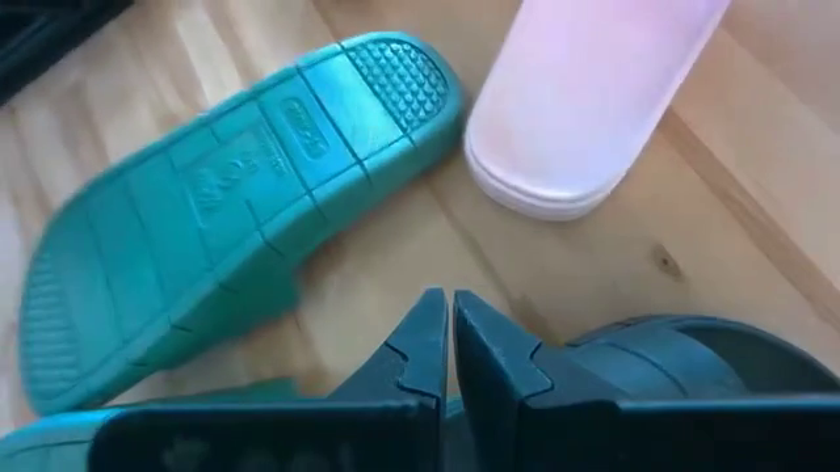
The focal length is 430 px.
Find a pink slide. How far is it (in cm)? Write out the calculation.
Position in the image: (596, 59)
Endpoints: (507, 36), (655, 126)
Span in the image = √((655 − 507)² + (126 − 36)²) = 173 px
Physical span ≈ 8.3 cm
Distance from the camera = focal length × physical span / span in the image = 430 × 8.3 / 173 = 20.6 cm
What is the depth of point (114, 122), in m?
0.309
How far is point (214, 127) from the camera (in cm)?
20.9
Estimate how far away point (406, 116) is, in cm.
20.6
